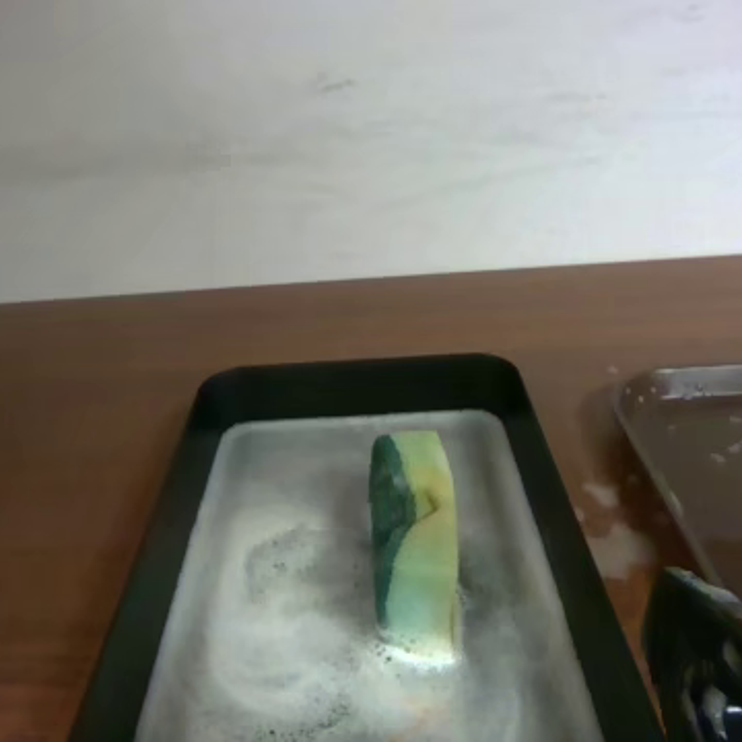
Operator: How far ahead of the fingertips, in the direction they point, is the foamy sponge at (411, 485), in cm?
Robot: 17.7cm from the fingertips.
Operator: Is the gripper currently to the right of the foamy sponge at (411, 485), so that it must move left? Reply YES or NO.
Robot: NO.
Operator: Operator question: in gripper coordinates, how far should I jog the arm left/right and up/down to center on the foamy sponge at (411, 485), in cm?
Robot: Move 4.2cm right and 10.5cm down.
